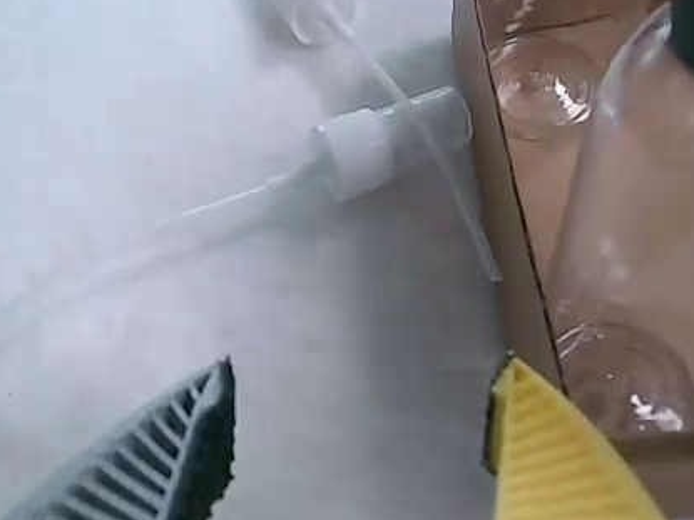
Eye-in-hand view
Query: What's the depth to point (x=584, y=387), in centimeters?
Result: 15.8 cm
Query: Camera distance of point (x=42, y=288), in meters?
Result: 0.173 m
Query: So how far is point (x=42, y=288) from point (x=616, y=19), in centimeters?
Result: 15.1 cm
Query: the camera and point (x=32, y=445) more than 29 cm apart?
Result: No
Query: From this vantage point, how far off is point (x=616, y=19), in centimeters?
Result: 18.8 cm
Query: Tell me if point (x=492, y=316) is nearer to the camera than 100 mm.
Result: No
